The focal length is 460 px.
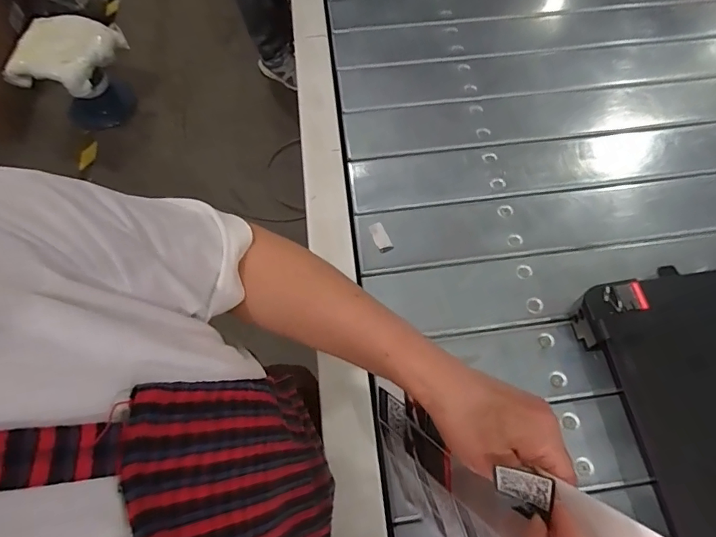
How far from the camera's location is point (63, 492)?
176 mm

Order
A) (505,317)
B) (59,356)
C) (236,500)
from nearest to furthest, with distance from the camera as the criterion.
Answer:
1. (59,356)
2. (236,500)
3. (505,317)

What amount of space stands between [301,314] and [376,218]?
1.230ft

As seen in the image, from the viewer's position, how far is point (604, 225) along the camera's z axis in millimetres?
678

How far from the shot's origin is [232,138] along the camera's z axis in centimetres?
166.4

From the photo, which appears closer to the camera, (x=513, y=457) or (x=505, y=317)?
(x=513, y=457)

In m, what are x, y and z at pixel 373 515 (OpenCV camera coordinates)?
(0.020, 0.275, 0.533)

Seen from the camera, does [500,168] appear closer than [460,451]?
No

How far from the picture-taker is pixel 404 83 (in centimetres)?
79.4

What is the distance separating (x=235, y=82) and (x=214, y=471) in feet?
5.17

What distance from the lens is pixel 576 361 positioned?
594mm

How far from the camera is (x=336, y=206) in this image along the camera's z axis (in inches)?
27.13

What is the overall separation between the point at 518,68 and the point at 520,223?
0.33m

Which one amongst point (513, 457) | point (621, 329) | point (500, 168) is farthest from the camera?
point (500, 168)

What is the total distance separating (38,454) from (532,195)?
0.68m

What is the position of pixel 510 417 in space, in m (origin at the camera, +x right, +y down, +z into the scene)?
(0.092, 0.088, 0.275)

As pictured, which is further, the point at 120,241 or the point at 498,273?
the point at 498,273

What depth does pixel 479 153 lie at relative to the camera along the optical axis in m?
0.73

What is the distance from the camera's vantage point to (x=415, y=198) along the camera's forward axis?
698 mm

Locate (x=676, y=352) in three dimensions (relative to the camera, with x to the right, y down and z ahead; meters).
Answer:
(0.354, 0.092, 0.498)

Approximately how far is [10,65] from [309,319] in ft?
5.66

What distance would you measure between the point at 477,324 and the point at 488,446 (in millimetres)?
347

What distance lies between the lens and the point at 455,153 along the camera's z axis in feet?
2.41
